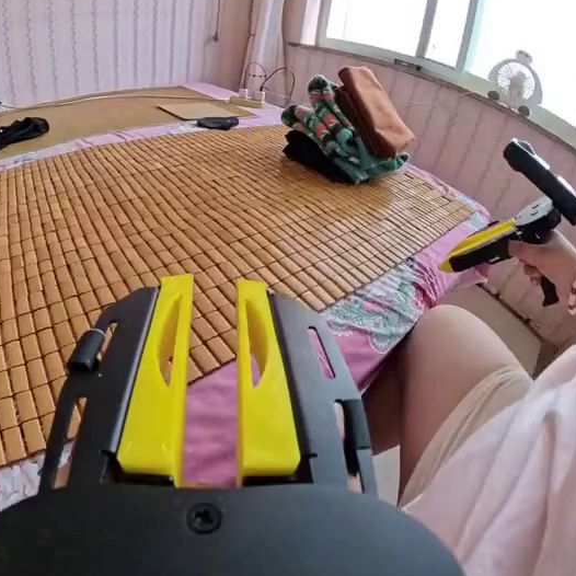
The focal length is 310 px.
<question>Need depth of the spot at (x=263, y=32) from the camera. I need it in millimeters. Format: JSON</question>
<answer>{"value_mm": 1412}</answer>
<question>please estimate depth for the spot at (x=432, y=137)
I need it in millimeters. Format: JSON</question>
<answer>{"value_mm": 1276}</answer>
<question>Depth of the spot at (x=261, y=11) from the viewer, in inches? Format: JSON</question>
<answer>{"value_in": 52.7}</answer>
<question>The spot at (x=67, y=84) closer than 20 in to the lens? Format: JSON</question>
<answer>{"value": false}</answer>
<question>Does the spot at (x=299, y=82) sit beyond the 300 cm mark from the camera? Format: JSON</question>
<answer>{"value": false}</answer>
